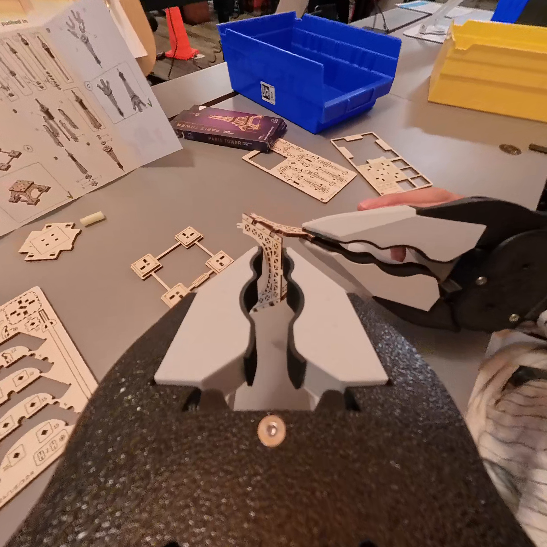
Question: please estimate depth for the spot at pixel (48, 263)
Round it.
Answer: The depth is 26 cm.

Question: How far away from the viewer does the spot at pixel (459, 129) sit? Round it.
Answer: Roughly 45 cm from the viewpoint.

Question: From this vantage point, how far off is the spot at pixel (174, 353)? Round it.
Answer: It's about 7 cm away.

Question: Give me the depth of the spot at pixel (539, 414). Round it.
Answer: Close to 19 cm.

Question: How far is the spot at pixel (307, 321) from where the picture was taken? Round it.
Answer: The spot at pixel (307, 321) sits about 8 cm away.

